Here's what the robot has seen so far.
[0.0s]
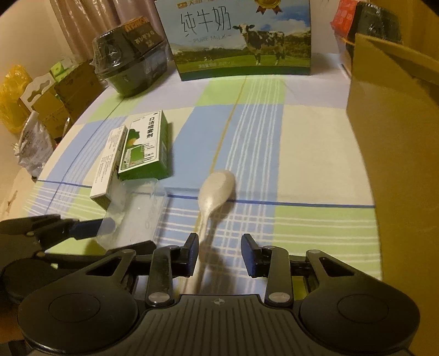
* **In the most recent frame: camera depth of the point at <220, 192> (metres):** 0.202
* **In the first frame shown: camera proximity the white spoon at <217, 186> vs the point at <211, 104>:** white spoon at <217, 186>
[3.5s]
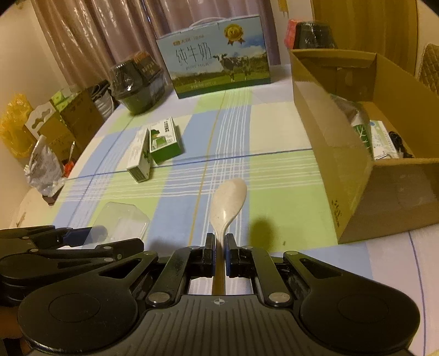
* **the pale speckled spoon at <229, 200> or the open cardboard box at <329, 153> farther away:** open cardboard box
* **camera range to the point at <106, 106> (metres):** 1.338
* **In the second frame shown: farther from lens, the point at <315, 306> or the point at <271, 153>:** point at <271, 153>
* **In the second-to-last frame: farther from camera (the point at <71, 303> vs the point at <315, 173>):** point at <315, 173>
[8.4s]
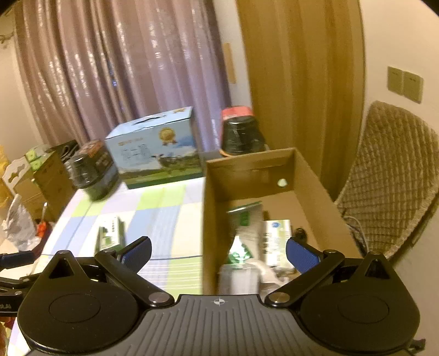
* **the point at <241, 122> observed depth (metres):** 0.515
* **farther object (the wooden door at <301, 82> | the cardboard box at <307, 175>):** wooden door
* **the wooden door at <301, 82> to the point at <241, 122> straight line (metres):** 0.343
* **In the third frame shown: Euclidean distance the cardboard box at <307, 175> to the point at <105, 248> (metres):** 0.498
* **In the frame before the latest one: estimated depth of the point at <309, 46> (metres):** 0.365
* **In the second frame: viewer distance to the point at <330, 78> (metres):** 0.346
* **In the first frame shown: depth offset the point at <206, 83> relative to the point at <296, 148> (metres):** 0.141
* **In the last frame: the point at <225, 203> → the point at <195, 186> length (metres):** 0.131
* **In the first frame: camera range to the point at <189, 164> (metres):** 0.255
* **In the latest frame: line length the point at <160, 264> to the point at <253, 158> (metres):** 0.318
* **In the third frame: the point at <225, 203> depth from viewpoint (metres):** 0.537
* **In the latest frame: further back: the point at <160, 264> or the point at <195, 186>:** point at <195, 186>
